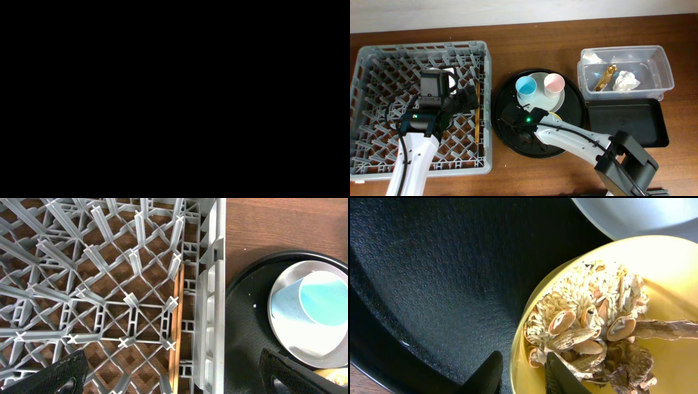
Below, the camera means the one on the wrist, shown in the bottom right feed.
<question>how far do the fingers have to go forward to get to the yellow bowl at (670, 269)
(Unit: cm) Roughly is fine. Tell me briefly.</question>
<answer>Around 2 centimeters to go.</answer>
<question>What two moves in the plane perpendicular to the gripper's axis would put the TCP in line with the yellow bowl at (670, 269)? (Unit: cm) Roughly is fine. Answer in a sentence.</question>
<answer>That's 8 centimeters to the right and 4 centimeters up.</answer>
